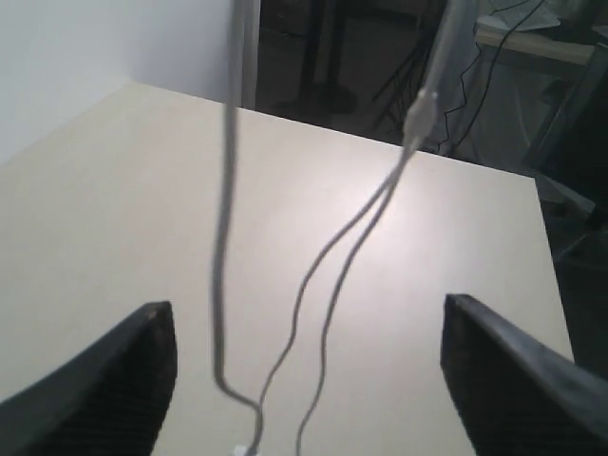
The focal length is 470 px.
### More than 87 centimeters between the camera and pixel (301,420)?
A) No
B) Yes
A)

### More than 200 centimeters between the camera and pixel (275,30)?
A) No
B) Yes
B)

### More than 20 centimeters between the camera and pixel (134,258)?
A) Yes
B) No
A)

